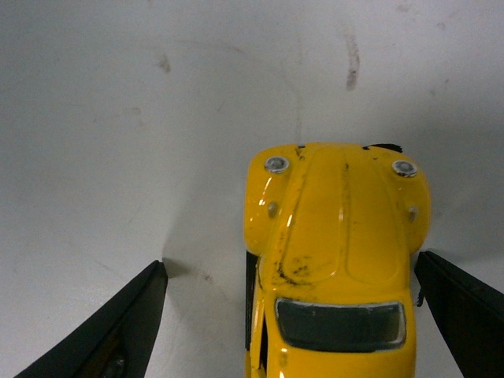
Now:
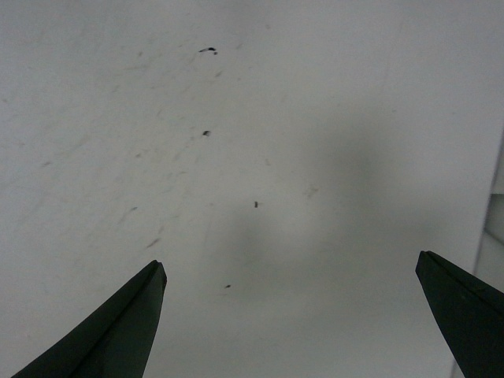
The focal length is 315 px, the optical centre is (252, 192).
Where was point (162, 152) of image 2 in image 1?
out of view
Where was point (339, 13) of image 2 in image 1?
out of view
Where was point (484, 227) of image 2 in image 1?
out of view
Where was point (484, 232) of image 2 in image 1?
out of view
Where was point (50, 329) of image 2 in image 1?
out of view
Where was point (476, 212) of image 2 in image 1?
out of view
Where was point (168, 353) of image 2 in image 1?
out of view
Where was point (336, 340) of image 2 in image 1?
out of view
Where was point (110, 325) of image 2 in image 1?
on the gripper
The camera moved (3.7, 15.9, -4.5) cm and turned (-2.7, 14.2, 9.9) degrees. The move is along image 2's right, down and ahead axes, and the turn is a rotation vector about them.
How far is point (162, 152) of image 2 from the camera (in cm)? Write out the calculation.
Same point in image 1: out of view, so can't triangulate
Estimated depth ≈ 18.4 cm
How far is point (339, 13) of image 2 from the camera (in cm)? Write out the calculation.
Same point in image 1: out of view, so can't triangulate
Estimated depth ≈ 19.3 cm
